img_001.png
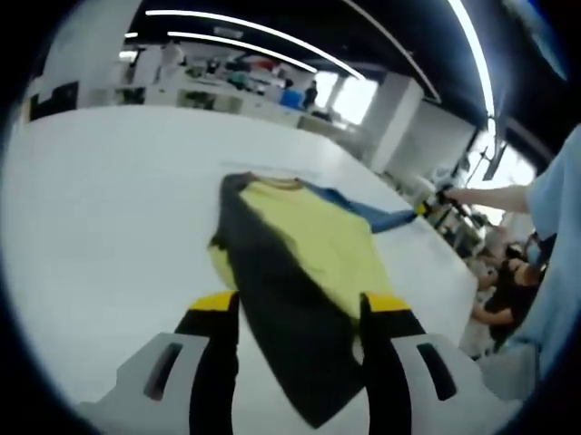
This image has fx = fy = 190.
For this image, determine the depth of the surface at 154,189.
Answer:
252 mm
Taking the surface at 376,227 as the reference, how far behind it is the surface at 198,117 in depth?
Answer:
216 mm
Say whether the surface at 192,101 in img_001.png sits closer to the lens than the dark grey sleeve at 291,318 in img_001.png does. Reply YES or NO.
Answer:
NO
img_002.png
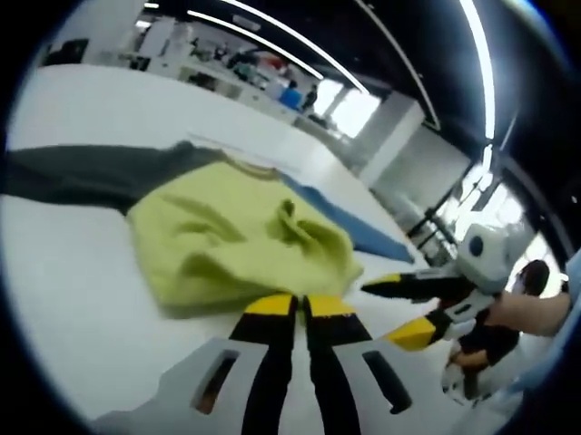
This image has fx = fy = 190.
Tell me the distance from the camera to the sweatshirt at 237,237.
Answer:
184 mm
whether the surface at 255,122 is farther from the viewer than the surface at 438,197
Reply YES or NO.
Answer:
NO
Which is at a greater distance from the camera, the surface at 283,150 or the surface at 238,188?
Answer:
the surface at 283,150
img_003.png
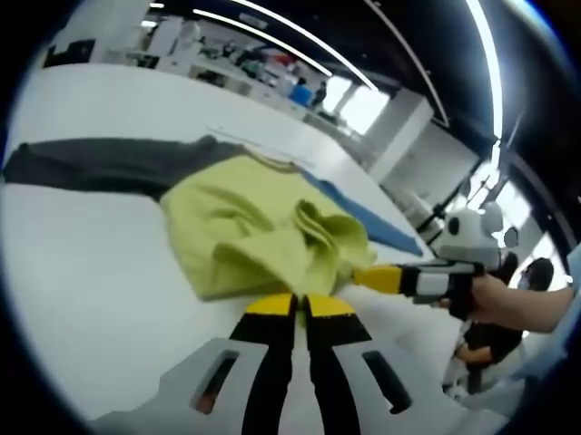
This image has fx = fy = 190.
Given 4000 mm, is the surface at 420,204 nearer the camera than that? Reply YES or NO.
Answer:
YES
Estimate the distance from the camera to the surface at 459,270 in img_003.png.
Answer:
132 mm
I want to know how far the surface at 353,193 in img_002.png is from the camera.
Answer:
630 mm
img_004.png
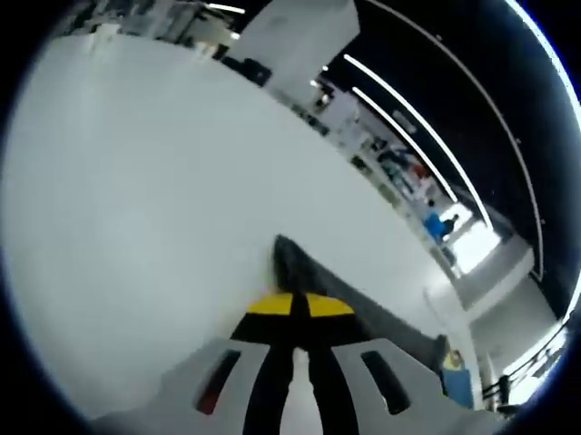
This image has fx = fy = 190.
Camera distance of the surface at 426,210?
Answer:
2457 mm
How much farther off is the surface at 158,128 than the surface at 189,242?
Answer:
44 mm
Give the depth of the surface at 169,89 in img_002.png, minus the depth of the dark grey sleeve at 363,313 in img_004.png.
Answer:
273 mm
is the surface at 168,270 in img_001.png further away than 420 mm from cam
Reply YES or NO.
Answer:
NO
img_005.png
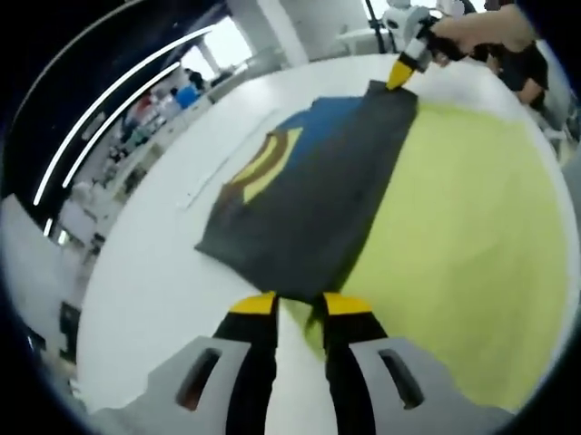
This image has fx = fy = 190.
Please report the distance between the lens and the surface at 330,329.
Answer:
72 mm
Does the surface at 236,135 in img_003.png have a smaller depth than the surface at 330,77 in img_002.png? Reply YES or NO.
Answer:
YES
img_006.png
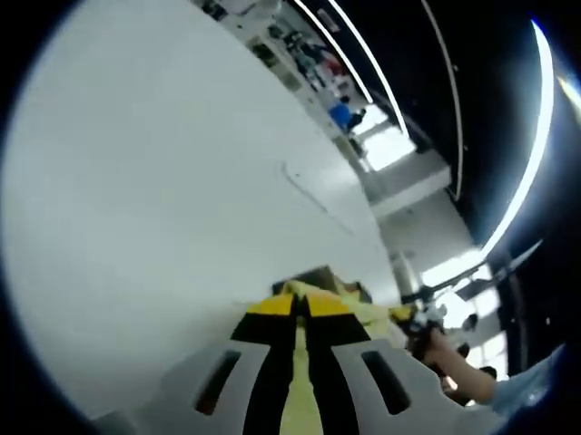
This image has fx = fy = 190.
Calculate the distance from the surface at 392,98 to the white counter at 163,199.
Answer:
5768 mm
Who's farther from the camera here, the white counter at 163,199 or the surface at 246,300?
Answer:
the surface at 246,300
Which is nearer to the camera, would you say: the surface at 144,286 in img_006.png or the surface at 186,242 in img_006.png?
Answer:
the surface at 144,286 in img_006.png
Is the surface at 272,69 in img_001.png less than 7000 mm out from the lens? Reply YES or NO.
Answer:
YES
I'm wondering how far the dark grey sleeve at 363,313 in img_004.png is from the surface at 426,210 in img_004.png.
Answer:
2960 mm
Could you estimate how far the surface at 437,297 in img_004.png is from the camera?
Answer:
423 mm
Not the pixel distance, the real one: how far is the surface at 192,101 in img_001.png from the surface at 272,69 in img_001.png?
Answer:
2868 mm
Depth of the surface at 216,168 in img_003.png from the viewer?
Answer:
241 mm
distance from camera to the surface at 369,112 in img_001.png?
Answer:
3968 mm
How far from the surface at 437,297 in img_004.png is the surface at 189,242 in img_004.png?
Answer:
624 mm
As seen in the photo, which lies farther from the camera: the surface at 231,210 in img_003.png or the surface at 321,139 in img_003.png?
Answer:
the surface at 321,139 in img_003.png
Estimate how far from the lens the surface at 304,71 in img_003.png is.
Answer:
4756 mm
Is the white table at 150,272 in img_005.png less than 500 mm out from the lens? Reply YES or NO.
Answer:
YES
